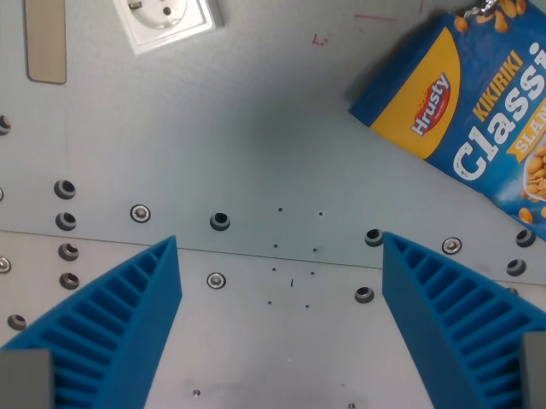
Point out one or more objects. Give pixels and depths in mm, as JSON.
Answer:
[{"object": "white wall socket", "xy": [167, 20], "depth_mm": 359}, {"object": "tan wooden strip", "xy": [46, 41], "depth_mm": 400}, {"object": "blue peanut snack bag", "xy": [478, 111], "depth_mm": 392}, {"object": "grey metal table", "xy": [255, 128], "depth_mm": 426}]

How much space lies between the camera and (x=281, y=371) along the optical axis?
0.518 m

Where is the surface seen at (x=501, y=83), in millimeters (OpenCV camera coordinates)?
(167, -93, 385)

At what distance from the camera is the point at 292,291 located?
48.5 centimetres

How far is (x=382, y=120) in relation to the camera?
0.387 m

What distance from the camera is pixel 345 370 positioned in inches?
20.40

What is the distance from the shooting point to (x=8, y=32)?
0.398 metres

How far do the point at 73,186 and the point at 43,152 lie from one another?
1.44 inches

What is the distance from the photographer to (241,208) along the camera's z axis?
453 millimetres

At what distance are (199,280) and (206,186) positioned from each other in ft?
0.309

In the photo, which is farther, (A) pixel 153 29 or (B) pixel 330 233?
(B) pixel 330 233

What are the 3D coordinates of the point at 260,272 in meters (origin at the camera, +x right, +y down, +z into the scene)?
(-0.014, 0.058, 0.477)

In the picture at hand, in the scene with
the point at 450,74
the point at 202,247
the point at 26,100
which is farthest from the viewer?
the point at 202,247

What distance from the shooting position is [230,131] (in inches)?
16.80

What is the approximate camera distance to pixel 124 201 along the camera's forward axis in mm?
451

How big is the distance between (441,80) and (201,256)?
0.822 ft

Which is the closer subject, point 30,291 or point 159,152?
point 159,152

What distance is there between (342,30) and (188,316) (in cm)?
29.2
